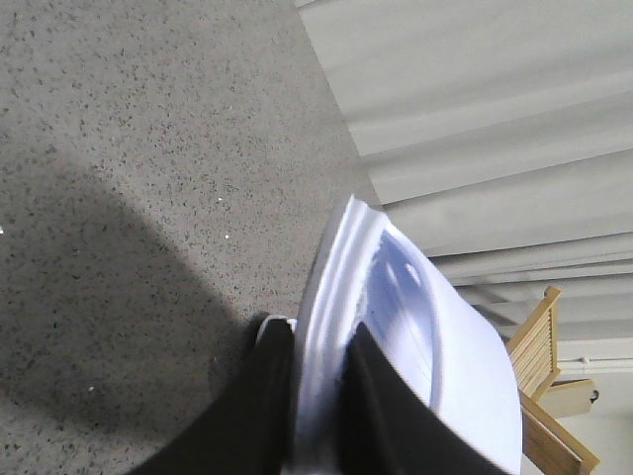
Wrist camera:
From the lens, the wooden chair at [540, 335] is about 101.9 centimetres away.
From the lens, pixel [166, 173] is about 29.7 centimetres away.
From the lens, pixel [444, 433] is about 7.2 centimetres away.
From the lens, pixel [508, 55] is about 61.5 centimetres away.
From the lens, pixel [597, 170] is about 75.6 centimetres away.
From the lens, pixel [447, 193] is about 83.9 centimetres away.
